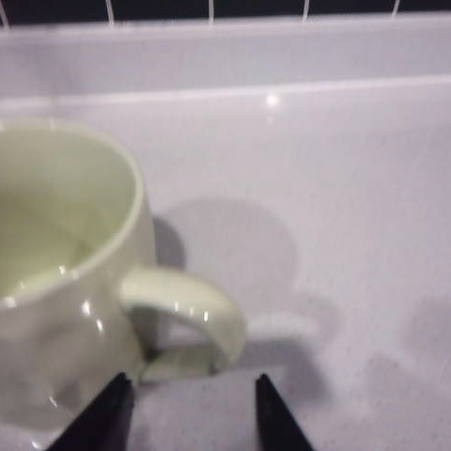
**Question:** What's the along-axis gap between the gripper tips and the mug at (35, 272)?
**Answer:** around 100 mm

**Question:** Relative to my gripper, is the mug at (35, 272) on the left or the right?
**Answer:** left

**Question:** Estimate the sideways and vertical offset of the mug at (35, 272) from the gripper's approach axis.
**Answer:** 90 mm left, then 47 mm down

